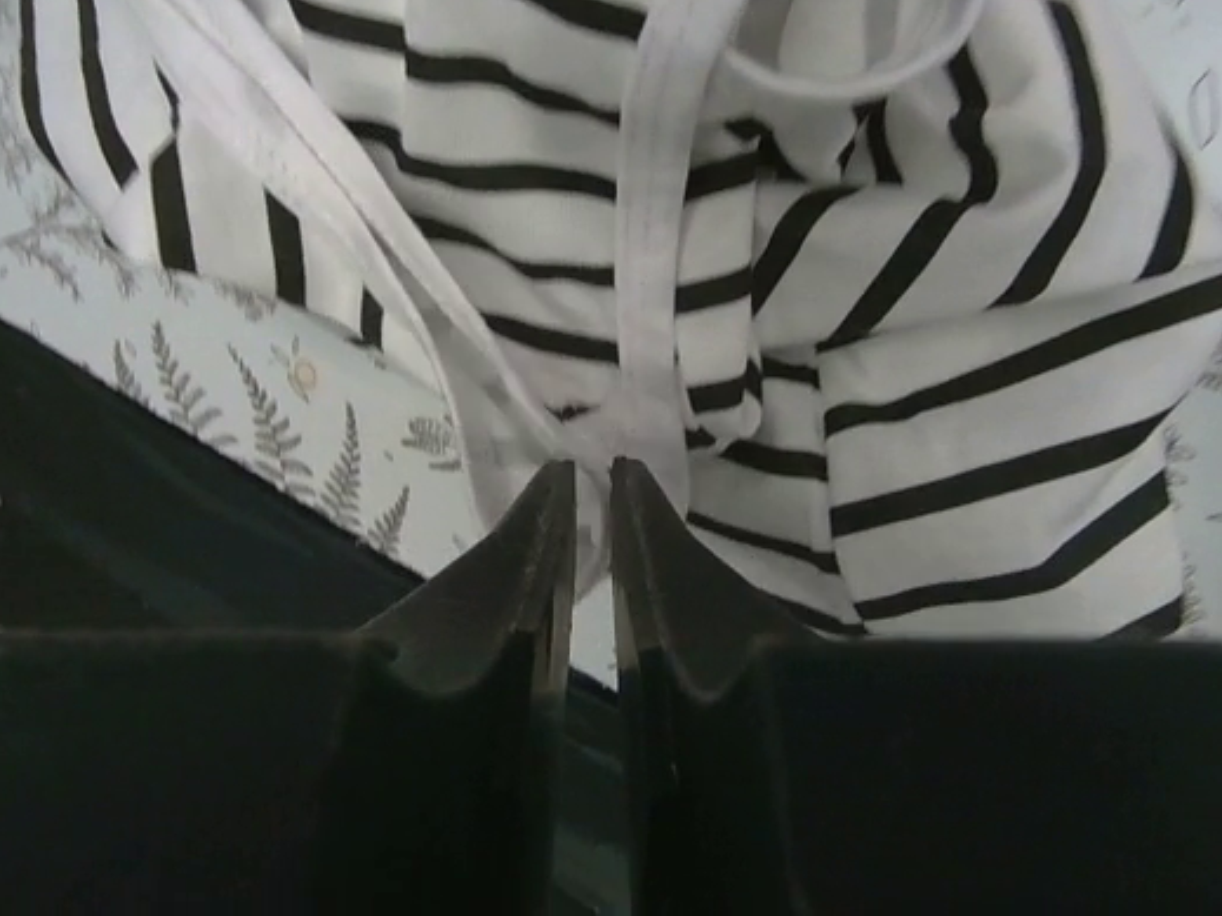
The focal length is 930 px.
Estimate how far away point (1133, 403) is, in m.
0.152
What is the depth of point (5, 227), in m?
0.295
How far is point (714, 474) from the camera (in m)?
0.184
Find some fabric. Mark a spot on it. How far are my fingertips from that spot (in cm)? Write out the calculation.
Where the fingertips would meet: at (592, 480), depth ≈ 14.9 cm
Fabric: at (676, 140), depth ≈ 13.3 cm
Forward = object depth − fingertip depth = 13.3 − 14.9 = -1.6 cm
Right of the fingertips ≈ 1.2 cm
Down from the fingertips ≈ -5.1 cm
Total distance = √(forward² + right² + down²) = √((-1.6)² + 1.2² + (-5.1)²) = 5.5 cm
